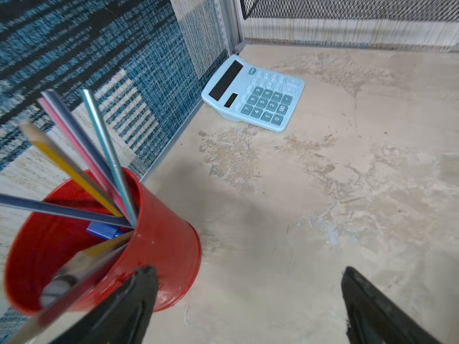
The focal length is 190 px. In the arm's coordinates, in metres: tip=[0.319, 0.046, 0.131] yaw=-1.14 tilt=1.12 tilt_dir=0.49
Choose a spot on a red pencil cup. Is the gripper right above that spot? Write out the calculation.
Red pencil cup: at (148, 238)
Going straight down, the gripper lands at: (266, 299)
Gap right in the picture ≈ -0.072 m
Gap up in the picture ≈ 0.027 m
Picture right, in the arm's axes = (cos(yaw), sin(yaw)) = (cos(-1.14), sin(-1.14)) = (0.418, -0.909)
Picture up, in the arm's axes = (-sin(yaw), cos(yaw)) = (0.909, 0.418)
Move = gap right × picture right + gap up × picture up = -0.072 × (0.418, -0.909) + 0.027 × (0.909, 0.418) = (-0.006, 0.077) m
Target = tip + move = (0.319, 0.046) + (-0.006, 0.077) = (0.313, 0.123) m
Distance to move = √((-0.006)² + 0.077²) = 0.077 m
Lined up (within 0.02 m)? 0.077 ≥ 0.02, so no
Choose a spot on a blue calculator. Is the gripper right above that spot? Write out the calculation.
Blue calculator: at (253, 95)
Going straight down, the gripper lands at: (266, 299)
Gap right in the picture ≈ -0.004 m
Gap up in the picture ≈ 0.273 m
Picture right, in the arm's axes = (cos(yaw), sin(yaw)) = (cos(-1.14), sin(-1.14)) = (0.418, -0.909)
Picture up, in the arm's axes = (-sin(yaw), cos(yaw)) = (0.909, 0.418)
Move = gap right × picture right + gap up × picture up = -0.004 × (0.418, -0.909) + 0.273 × (0.909, 0.418) = (0.246, 0.118) m
Target = tip + move = (0.319, 0.046) + (0.246, 0.118) = (0.565, 0.164) m
Distance to move = √(0.246² + 0.118²) = 0.273 m
Lined up (within 0.02 m)? 0.273 ≥ 0.02, so no
